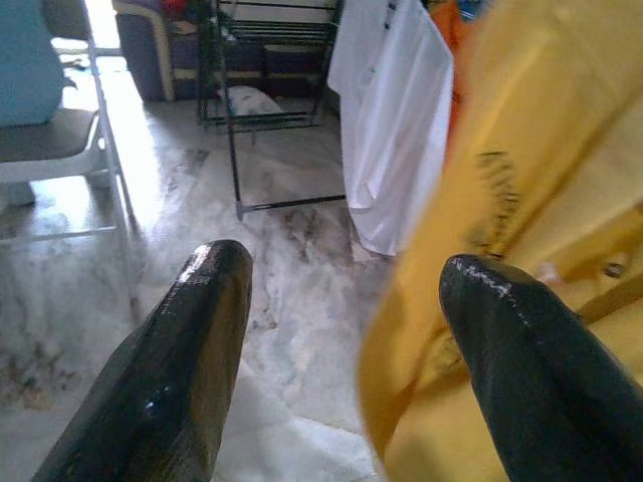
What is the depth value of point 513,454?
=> 6.9 centimetres
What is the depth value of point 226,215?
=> 135.5 centimetres
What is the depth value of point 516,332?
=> 6.9 centimetres
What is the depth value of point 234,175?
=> 129.1 centimetres
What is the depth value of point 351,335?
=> 102.6 centimetres
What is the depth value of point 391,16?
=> 86.1 centimetres
